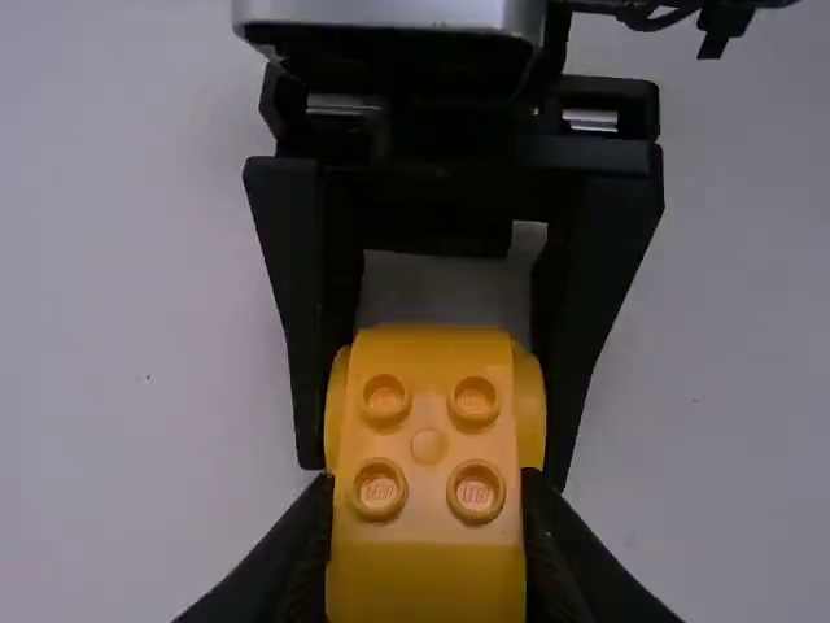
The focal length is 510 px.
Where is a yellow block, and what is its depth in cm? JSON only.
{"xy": [436, 409], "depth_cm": 9.2}
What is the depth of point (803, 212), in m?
0.207
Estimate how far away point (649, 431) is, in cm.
15.3
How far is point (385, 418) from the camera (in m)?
0.089
